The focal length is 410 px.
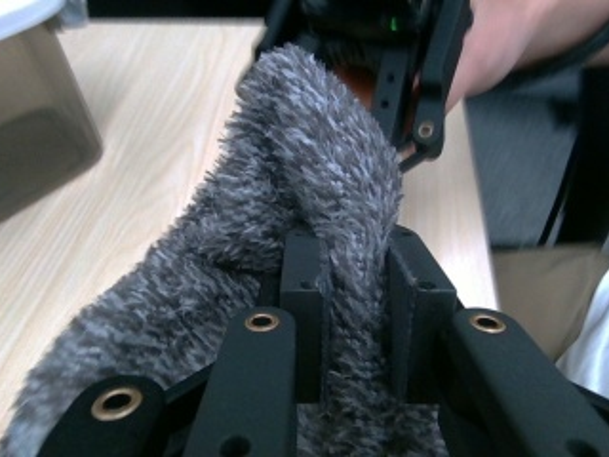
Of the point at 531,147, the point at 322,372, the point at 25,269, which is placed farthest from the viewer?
the point at 531,147

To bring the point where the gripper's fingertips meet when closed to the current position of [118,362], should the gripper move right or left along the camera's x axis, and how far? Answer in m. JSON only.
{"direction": "left", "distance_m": 0.051}

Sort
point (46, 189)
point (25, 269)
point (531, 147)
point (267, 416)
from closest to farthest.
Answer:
point (267, 416) → point (25, 269) → point (46, 189) → point (531, 147)

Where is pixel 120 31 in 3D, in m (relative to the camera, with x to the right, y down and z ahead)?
(-0.216, -0.232, 0.487)

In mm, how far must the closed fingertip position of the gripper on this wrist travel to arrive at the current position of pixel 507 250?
335

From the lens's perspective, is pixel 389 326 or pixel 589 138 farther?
pixel 589 138

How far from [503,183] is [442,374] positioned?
127.3cm

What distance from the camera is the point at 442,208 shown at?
0.297m

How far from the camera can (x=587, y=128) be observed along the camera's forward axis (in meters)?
0.390

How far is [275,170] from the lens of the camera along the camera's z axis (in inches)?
3.77

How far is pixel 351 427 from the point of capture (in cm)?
8.4

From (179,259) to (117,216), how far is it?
24.4 cm

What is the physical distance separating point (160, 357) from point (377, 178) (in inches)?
2.40

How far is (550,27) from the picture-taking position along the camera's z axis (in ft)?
0.794

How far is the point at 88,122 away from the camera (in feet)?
1.071

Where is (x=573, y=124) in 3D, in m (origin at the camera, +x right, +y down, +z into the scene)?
(0.888, -0.342, 1.335)

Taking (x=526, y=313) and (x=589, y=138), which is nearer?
(x=526, y=313)

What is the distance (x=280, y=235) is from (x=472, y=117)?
4.820 ft

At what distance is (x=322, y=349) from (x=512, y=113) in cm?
155.0

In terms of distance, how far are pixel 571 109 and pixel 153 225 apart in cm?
154.2

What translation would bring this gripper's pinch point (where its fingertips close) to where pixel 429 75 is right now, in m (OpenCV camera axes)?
(0.032, -0.061, 0.029)

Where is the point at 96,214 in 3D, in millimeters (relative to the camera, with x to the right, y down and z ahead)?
(-157, -11, 313)

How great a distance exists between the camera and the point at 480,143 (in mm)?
1308

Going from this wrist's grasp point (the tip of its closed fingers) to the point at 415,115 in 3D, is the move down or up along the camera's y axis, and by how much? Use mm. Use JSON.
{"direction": "up", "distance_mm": 48}

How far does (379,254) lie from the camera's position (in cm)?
8.9

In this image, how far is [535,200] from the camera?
45.59 inches

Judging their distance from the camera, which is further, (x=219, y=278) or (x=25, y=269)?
(x=25, y=269)
